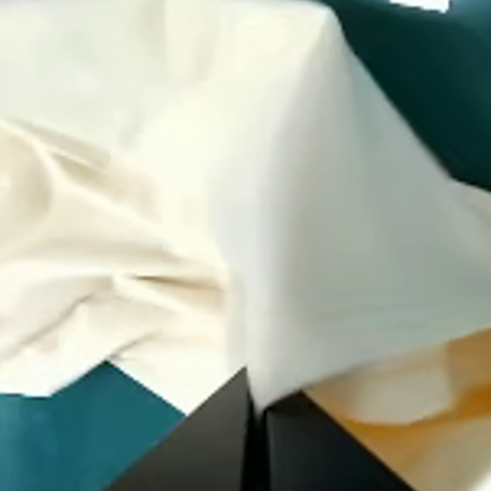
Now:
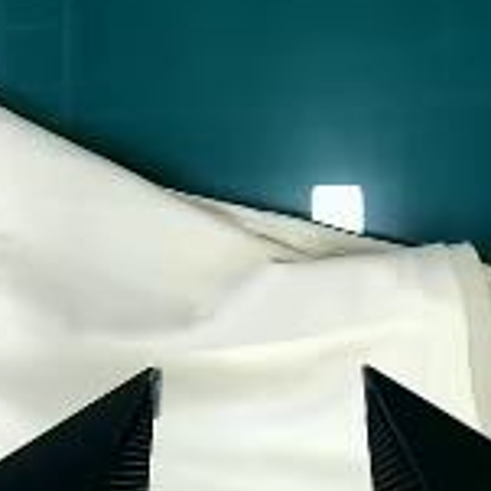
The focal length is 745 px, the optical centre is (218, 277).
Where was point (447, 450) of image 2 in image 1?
on the gripper
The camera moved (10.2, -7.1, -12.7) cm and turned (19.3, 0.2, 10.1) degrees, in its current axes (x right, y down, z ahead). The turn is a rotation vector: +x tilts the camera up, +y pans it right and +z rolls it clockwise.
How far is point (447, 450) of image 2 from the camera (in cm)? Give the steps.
Same point in image 1: it moves with the camera, so can't triangulate
Depth ≈ 12.1 cm
